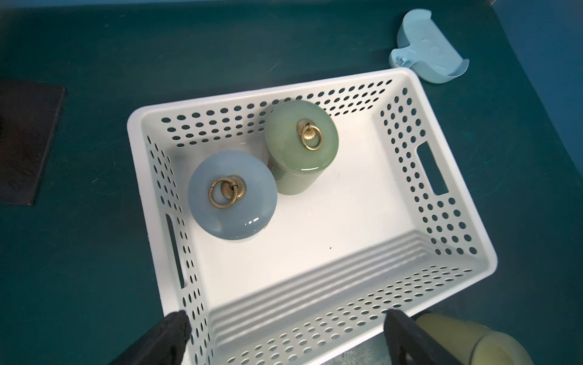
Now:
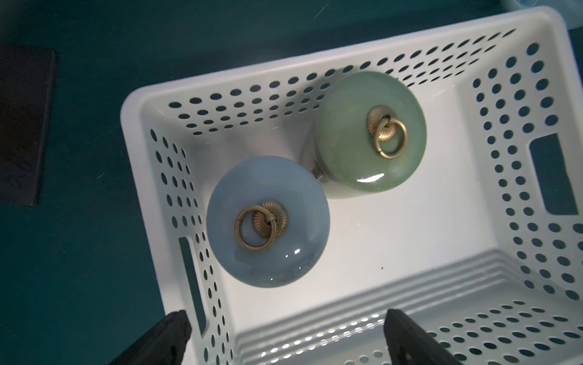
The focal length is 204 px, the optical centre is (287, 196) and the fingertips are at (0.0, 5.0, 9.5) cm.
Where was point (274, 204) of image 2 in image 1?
[236, 177]
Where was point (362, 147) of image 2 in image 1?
[294, 144]
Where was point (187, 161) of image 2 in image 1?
[171, 166]
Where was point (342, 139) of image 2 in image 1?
[281, 139]
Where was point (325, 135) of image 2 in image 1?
[271, 137]
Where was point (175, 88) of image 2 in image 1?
[167, 107]
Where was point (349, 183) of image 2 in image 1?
[289, 168]
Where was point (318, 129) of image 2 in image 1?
[266, 133]
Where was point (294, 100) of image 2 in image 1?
[253, 121]
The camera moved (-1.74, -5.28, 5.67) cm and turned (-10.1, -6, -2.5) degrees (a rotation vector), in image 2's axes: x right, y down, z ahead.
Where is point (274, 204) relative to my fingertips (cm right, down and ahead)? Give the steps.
Match in image 1: (236, 177)
Lens distortion: small
Corrected for the turn = (236, 177) rotated by (10.1, 6, 2.5) degrees = (259, 139)
Disparity in y = 139 - 204 = -65 px
Pixels from centre = 139 - 196 = -57 px
Depth = (focal length * move down - pixels from centre * move ahead) / disparity = (204 * (-5.28) - (-57) * 5.67) / (-65) = (-1077.12 - (-323.19)) / (-65) = -753.93 / (-65) = 11.6 cm
Right of the camera = (x - centre x) * depth / focal length = (274 - 287) * 11.6 / 204 = -0.7 cm
Down from the camera = (y - centre y) * depth / focal length = (204 - 196) * 11.6 / 204 = 0.5 cm
Offset = (right, down, depth) - fingertips = (-0.7, 0.5, 11.6) - (0.0, 5.0, 9.5) = (-0.7, -4.5, 2.1) cm
Between the fingers? no
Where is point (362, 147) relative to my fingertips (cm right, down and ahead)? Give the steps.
Match in image 1: (294, 144)
Lens distortion: small
Corrected for the turn = (294, 144) rotated by (10.1, 6, 2.5) degrees = (320, 104)
Disparity in y = 104 - 147 = -43 px
Pixels from centre = 104 - 196 = -92 px
Depth = (focal length * move down - pixels from centre * move ahead) / disparity = (204 * (-5.28) - (-92) * 5.67) / (-43) = (-1077.12 - (-521.64)) / (-43) = -555.48 / (-43) = 12.9 cm
Right of the camera ≈ 4.7 cm
Down from the camera ≈ -2.9 cm
Offset = (right, down, depth) - fingertips = (4.7, -2.9, 12.9) - (0.0, 5.0, 9.5) = (4.7, -7.9, 3.4) cm
Between the fingers? no
